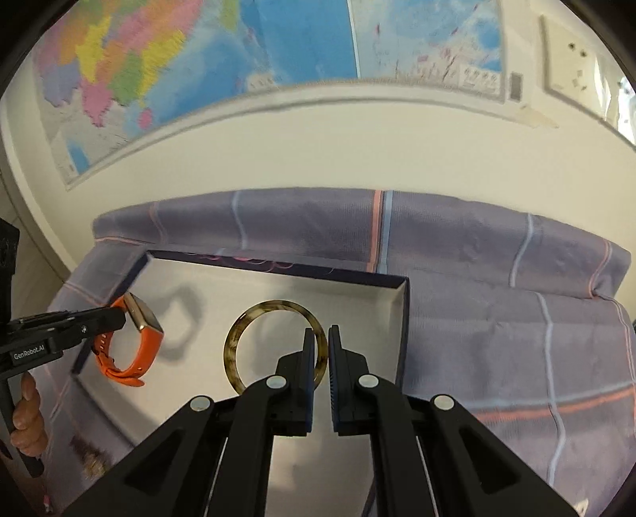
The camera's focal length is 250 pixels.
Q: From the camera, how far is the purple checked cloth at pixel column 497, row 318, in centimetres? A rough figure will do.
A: 16 centimetres
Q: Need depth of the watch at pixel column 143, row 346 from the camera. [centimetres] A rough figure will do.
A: 12 centimetres
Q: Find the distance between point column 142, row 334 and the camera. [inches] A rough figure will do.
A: 5 inches
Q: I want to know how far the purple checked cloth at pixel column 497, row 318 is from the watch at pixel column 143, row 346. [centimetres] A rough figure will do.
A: 26 centimetres
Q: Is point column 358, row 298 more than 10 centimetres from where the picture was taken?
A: Yes
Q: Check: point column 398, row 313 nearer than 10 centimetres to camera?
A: No
